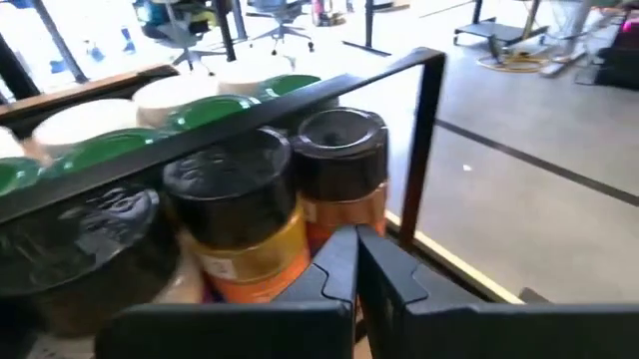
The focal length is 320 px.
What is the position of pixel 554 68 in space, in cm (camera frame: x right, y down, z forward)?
(170.1, -84.2, 240.0)

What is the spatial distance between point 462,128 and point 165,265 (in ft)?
6.57

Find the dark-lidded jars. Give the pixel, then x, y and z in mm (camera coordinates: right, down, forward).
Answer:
(235, 213), at (-30, 11, 106)

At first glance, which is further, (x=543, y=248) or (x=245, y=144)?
(x=543, y=248)

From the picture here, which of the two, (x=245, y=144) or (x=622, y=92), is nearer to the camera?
(x=245, y=144)

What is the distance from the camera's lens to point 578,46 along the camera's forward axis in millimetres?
2416

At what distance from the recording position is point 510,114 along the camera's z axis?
1.99 m

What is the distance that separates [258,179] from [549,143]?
202.8cm

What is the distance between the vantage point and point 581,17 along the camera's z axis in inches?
88.21

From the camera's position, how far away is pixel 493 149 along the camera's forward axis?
1716 millimetres

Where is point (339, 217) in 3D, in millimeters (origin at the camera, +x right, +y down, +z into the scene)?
(6, 16, 143)

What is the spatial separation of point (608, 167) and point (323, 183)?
1957mm

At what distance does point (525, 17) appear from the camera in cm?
292.8

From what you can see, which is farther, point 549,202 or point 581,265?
point 549,202

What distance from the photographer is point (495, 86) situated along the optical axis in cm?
228.6

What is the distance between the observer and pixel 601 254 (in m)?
1.17

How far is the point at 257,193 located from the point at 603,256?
1500 mm

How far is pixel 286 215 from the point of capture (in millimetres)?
122
